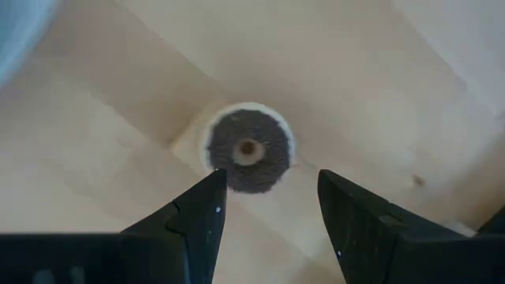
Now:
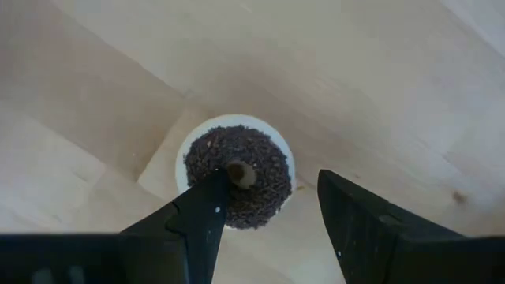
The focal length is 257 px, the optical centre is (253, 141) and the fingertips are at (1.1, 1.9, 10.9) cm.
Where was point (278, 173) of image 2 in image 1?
[281, 151]
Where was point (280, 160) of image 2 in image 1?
[284, 141]
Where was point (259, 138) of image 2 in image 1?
[269, 122]
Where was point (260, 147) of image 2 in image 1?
[269, 130]
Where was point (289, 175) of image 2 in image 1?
[289, 153]
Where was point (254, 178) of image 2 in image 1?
[263, 153]
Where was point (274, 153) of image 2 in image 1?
[280, 135]
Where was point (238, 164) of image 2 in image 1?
[250, 142]
